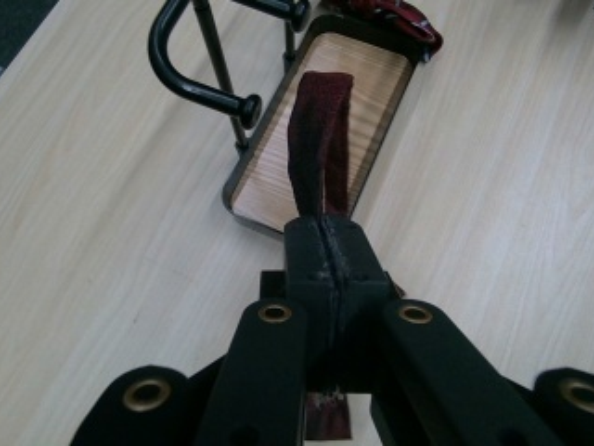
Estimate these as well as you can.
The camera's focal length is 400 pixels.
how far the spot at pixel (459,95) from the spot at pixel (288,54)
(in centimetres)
15.4 cm.

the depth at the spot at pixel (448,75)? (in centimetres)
36.4 cm.

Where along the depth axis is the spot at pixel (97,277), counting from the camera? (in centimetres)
32.6 cm.

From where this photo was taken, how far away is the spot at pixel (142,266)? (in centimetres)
32.6 cm.

